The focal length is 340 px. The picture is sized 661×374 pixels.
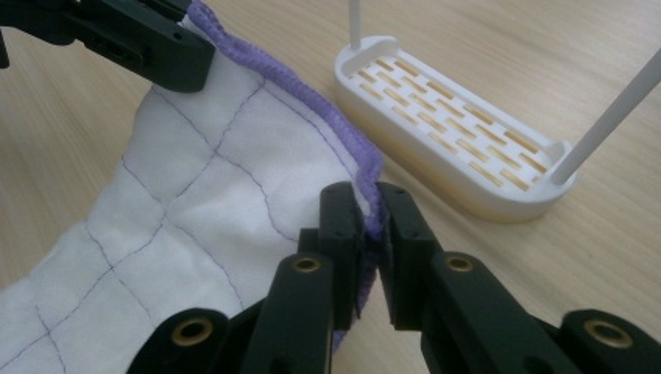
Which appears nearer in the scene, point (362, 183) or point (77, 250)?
point (362, 183)

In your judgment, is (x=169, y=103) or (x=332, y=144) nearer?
(x=332, y=144)

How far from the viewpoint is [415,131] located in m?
0.200

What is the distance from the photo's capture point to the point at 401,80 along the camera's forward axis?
0.794 ft

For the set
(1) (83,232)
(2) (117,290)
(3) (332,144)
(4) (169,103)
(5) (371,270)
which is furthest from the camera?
(1) (83,232)

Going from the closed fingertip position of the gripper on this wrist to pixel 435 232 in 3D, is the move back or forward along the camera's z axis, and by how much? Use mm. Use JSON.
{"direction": "forward", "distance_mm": 79}

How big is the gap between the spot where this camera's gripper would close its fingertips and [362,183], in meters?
0.010

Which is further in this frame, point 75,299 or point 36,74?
point 36,74

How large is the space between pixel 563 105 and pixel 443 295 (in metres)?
0.241

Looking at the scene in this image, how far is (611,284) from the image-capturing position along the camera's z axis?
17.2 centimetres

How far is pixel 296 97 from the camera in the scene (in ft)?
0.410

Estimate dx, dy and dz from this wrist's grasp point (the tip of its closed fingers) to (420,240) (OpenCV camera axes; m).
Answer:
(0.011, 0.005, -0.040)

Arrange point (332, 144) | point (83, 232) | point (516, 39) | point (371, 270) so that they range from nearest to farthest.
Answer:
1. point (371, 270)
2. point (332, 144)
3. point (83, 232)
4. point (516, 39)

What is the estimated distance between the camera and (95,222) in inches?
7.59

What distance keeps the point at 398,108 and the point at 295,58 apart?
0.343ft

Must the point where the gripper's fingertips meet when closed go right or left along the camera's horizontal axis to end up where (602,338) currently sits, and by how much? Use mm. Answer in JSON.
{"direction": "right", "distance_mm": 33}

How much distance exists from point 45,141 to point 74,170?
0.136ft

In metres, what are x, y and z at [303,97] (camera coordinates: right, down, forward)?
(-0.010, -0.033, 0.124)

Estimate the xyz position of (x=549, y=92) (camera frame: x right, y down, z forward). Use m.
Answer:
(0.160, -0.069, 0.245)

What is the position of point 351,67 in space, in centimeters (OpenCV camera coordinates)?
(1.6, -8.5, 24.2)

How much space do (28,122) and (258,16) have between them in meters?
0.203

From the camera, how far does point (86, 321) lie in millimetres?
169

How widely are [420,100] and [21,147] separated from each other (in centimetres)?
28.4

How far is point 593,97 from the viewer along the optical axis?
0.791 ft

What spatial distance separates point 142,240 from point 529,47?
31.1 centimetres

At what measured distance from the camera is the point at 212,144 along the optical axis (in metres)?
0.137

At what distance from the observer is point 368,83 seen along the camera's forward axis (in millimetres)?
241
